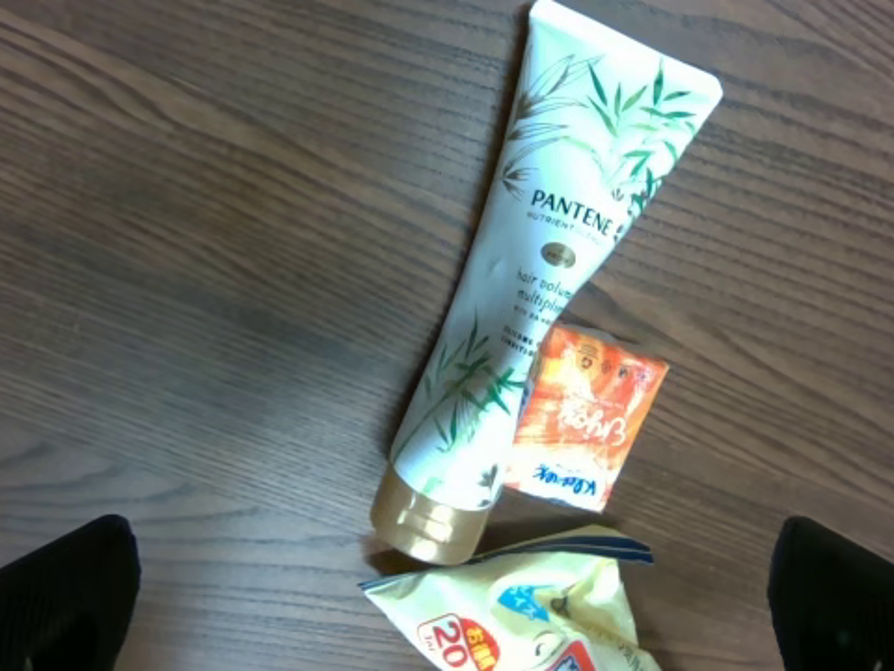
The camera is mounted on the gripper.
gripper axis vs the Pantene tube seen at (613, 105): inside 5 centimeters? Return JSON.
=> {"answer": false}
